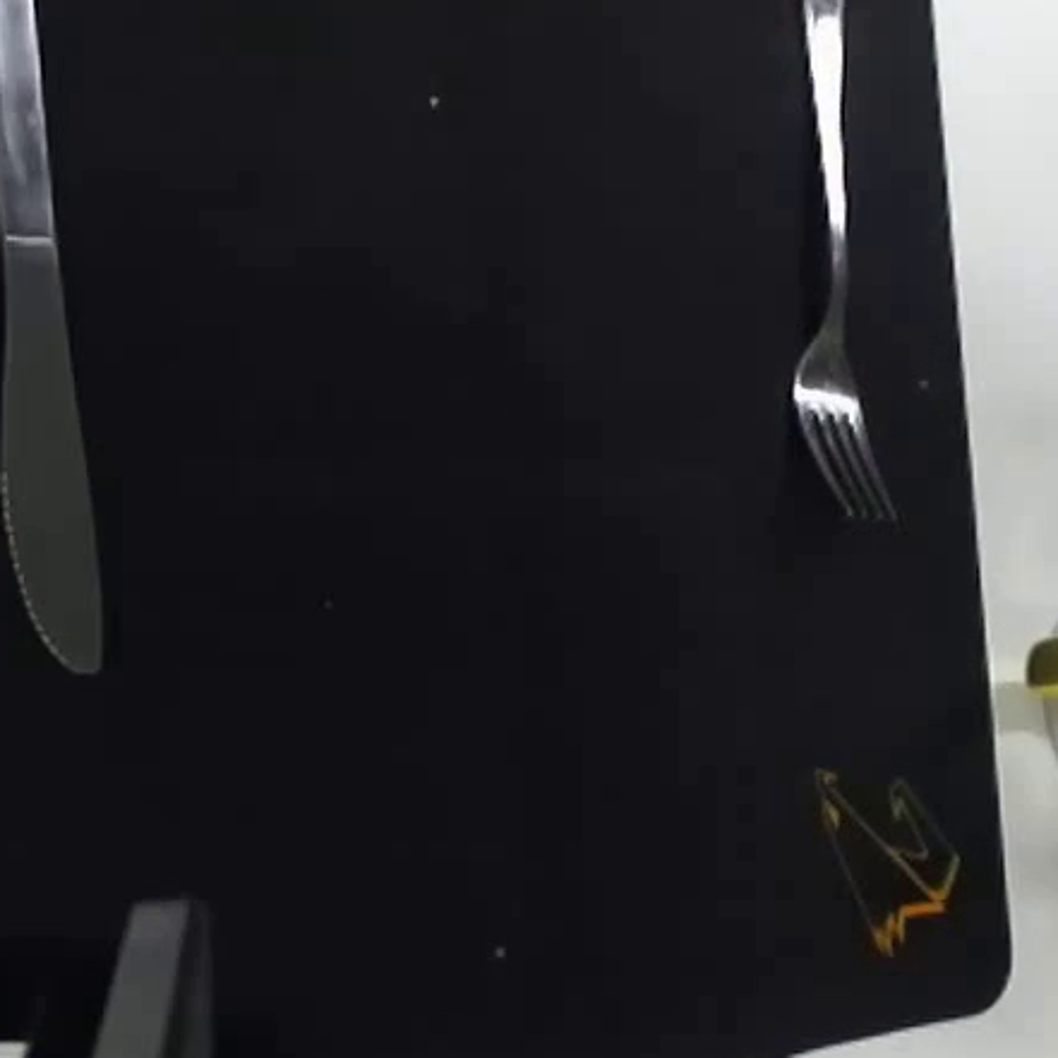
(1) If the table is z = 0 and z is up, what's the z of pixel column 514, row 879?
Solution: 0.0 centimeters
